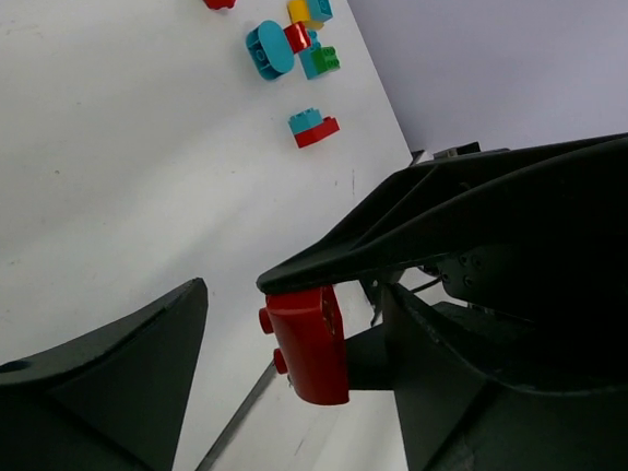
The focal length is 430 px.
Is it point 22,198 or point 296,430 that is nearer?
point 22,198

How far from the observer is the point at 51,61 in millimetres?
342

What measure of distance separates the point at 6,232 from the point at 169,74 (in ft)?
0.717

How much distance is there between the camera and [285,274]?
5.69 inches

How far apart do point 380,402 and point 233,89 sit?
0.499 meters

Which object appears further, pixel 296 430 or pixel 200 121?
pixel 296 430

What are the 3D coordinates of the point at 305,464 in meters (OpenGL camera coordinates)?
(-0.010, -0.272, -0.503)

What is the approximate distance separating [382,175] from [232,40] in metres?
0.347

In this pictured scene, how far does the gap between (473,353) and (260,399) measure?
0.411 m

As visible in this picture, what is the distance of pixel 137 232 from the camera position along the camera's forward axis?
0.379 m

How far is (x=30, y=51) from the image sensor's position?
330 millimetres

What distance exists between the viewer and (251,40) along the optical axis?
517mm

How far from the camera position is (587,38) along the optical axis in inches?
25.65

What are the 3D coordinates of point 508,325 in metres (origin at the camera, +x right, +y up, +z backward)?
(0.069, -0.032, -0.151)

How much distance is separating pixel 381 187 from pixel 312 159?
1.426 feet

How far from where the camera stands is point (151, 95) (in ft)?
1.345

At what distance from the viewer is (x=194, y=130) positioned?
1.459ft

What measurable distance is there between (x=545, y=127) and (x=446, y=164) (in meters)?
0.719

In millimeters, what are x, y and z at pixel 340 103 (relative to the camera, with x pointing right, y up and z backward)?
(41, 208, -674)

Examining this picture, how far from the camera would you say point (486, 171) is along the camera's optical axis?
0.451 ft

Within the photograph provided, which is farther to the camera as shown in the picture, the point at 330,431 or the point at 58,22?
the point at 330,431

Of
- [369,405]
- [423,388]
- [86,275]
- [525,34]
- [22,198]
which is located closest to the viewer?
[423,388]

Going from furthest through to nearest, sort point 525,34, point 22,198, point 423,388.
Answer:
point 525,34
point 22,198
point 423,388
